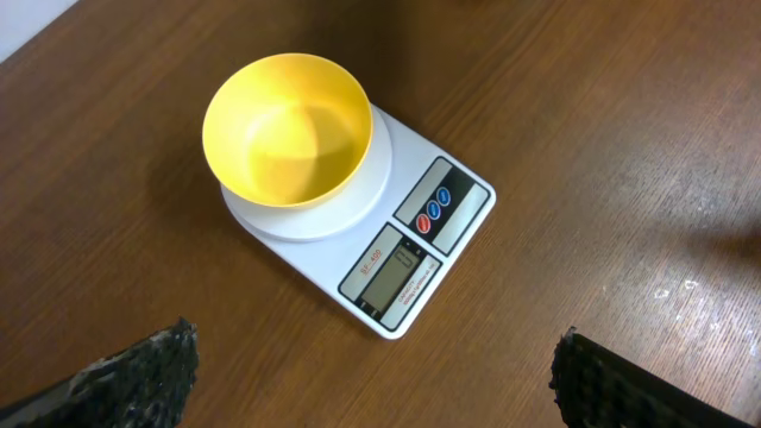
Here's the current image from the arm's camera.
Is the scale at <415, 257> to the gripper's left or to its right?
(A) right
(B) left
A
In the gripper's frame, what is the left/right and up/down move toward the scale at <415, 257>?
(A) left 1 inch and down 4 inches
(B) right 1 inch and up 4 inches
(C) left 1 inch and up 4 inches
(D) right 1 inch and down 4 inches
D
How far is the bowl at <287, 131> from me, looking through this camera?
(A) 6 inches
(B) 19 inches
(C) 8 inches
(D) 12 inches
D
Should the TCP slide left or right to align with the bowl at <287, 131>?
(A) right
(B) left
B
